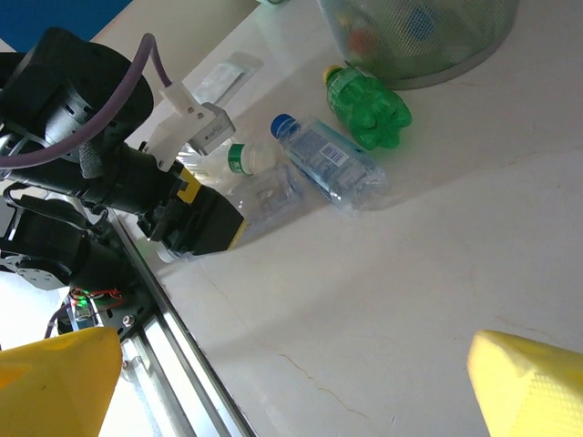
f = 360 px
From the lens, the point at (98,139) is about 230 millimetres away.
The camera sees the point at (572,252) at a depth of 285 millimetres.
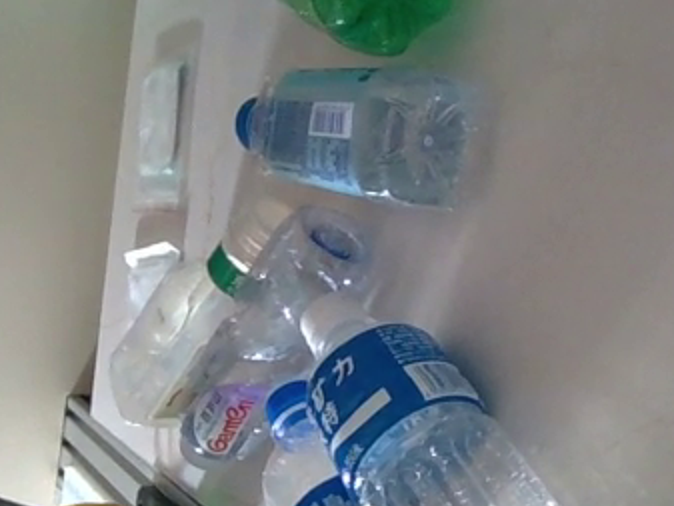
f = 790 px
From the lens, the point at (425,421) is about 289 millimetres away.
The camera sees the point at (527,189) at a depth of 319 millimetres.
